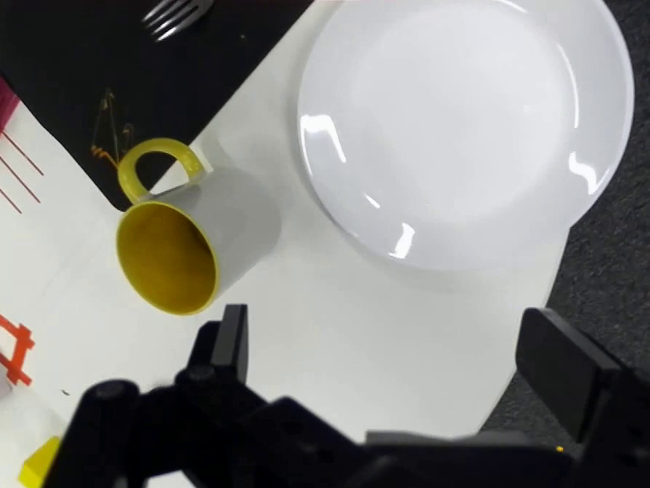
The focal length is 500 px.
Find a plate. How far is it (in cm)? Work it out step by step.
Position in the image: (467, 95)
Opposite edges: (299, 134), (628, 134)
Size in the image = 628 − 299 = 329 px
Actual size ≈ 18.9 cm
Depth = focal length × actual size / size in the image = 500 × 18.9 / 329 = 28.7 cm
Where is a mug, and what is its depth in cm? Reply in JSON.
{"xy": [192, 248], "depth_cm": 39.4}
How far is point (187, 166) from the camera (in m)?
0.383
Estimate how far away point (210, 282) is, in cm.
37.2
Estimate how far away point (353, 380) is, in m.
0.429
